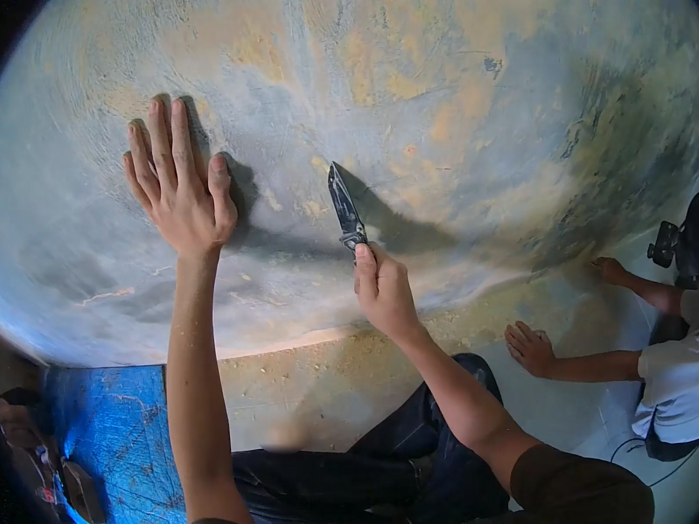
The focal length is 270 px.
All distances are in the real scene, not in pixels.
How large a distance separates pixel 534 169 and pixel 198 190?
412 millimetres

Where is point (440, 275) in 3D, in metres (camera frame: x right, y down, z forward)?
(0.181, 0.027, 0.513)

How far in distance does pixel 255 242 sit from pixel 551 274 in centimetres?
80.6

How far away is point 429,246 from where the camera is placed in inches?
16.25

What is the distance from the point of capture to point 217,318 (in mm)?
481

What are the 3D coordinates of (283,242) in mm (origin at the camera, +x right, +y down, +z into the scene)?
(-85, -24, 339)

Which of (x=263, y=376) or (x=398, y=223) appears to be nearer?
(x=398, y=223)

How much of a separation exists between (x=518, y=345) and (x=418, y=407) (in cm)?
34.2

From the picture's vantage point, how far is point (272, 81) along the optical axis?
0.559ft

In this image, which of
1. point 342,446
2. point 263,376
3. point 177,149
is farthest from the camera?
point 263,376

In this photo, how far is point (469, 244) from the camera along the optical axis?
0.432 m

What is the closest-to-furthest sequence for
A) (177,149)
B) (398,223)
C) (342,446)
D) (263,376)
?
(177,149), (398,223), (342,446), (263,376)

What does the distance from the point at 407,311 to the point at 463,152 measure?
19.4 cm

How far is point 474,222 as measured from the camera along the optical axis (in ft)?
1.233

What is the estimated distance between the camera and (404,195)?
0.305 metres

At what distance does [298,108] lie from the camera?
0.196 m

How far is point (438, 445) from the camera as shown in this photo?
42.0 cm

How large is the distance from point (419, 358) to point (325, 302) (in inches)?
9.36

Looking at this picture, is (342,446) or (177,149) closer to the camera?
(177,149)

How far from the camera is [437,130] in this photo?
23.3 centimetres

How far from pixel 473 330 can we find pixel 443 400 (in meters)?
0.382

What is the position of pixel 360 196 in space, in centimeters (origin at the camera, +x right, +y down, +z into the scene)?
(1.1, -7.4, 29.6)
